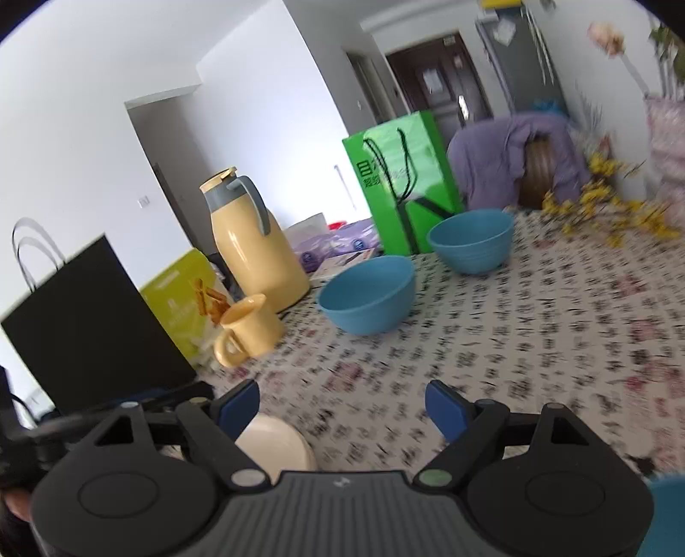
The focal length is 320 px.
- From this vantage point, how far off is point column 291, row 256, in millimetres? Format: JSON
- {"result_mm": 673}
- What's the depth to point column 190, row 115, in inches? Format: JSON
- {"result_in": 119.1}
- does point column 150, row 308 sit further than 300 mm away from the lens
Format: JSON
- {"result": true}
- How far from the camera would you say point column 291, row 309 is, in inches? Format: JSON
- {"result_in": 26.3}
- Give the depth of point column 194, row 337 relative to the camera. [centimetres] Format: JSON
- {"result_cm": 62.5}
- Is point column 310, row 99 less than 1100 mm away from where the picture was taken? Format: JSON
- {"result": false}
